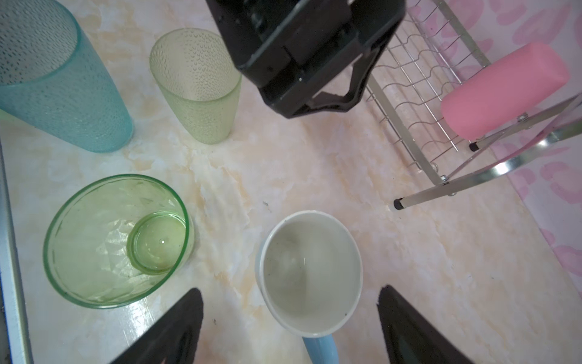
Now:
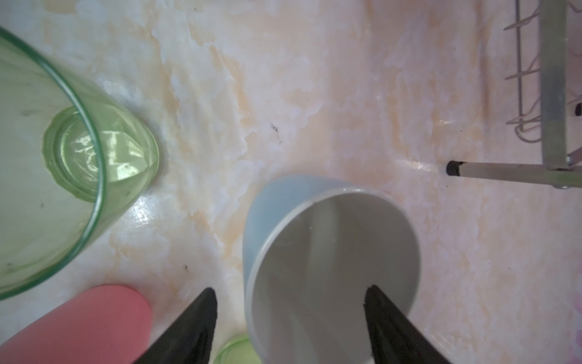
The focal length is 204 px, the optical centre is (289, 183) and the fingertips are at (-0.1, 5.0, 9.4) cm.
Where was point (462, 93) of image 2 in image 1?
[383, 156]
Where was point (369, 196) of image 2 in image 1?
[319, 216]
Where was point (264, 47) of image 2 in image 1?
[252, 161]
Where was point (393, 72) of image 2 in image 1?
[332, 155]
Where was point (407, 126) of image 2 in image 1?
[354, 184]
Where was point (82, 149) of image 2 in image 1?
[149, 242]
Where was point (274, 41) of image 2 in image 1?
[257, 156]
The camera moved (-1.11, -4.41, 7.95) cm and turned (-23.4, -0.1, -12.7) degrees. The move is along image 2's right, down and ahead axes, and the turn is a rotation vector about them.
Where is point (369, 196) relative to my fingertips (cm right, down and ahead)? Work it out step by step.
Same point in image 1: (319, 216)
Lens distortion: small
With the camera's turn undone = (319, 216) rotated by (23.4, 0.1, 12.7) degrees = (321, 138)
Disparity in y = 138 - 196 = -58 px
Pixels from centre = 138 - 183 = -45 px
Depth = (focal length * move down - pixels from centre * move ahead) / disparity = (204 * (-4.41) - (-45) * 7.95) / (-58) = (-899.64 - (-357.75)) / (-58) = -541.89 / (-58) = 9.3 cm
Right of the camera = (x - centre x) * depth / focal length = (369 - 289) * 9.3 / 204 = 3.6 cm
Down from the camera = (y - centre y) * depth / focal length = (196 - 183) * 9.3 / 204 = 0.6 cm
From the fingertips = (right, down, depth) - fingertips = (3.6, 0.6, 9.3) - (-0.1, 5.0, 9.4) = (3.7, -4.4, -0.1) cm
Between the fingers? no
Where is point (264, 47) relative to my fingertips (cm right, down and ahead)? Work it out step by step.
Same point in image 1: (252, 161)
Lens distortion: small, but non-square pixels can throw off triangulation
Depth ≈ 15.8 cm
Right of the camera ≈ -1.9 cm
Down from the camera ≈ -9.8 cm
From the fingertips = (right, down, depth) - fingertips = (-1.9, -9.8, 15.8) - (-0.1, 5.0, 9.4) = (-1.8, -14.8, 6.4) cm
Between the fingers? no
